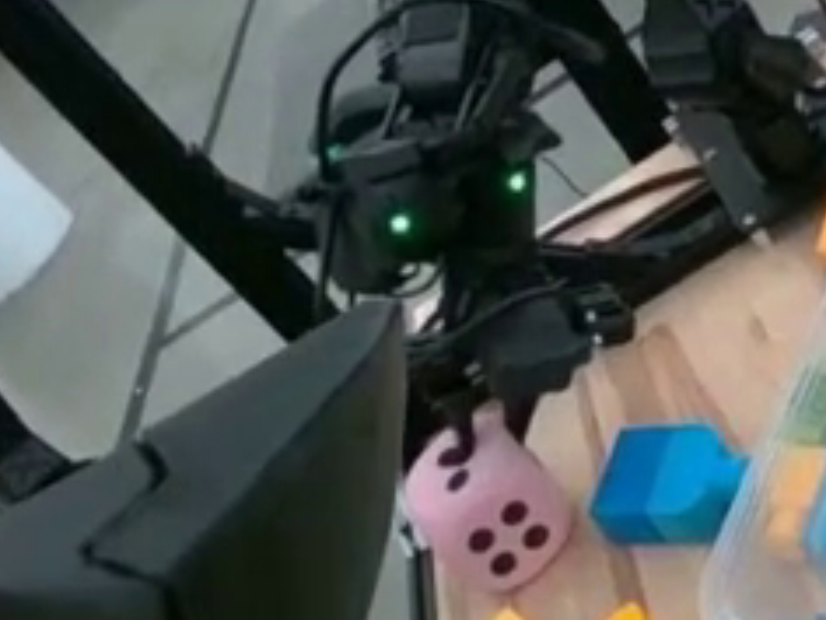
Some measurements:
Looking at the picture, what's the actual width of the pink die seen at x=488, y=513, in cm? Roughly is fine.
Approximately 11cm.
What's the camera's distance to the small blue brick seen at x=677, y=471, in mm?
Approximately 677mm.
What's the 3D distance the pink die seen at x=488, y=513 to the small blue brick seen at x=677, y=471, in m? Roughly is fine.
Approximately 0.12m.
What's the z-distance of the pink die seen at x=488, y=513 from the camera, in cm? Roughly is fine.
Approximately 70cm.
